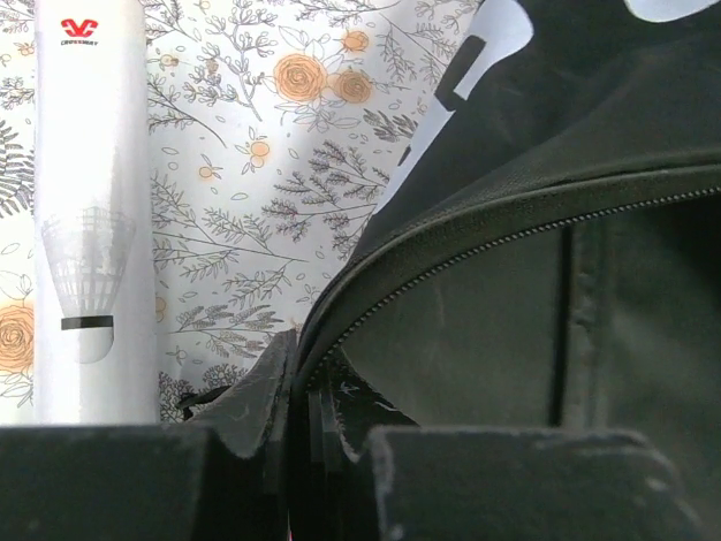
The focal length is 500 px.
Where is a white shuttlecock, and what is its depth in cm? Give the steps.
Pixel: (88, 238)
Endpoints: (84, 210), (112, 340)
Size in pixels = sqrt((112 - 84)**2 + (340 - 210)**2) = 133 px
True size ~ 7.3 cm
Distance from the camera = focal length * true size / size in pixels = 500 * 7.3 / 133 = 27.4 cm
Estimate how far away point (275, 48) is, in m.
0.369
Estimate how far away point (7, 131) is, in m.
0.329
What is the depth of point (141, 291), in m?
0.281
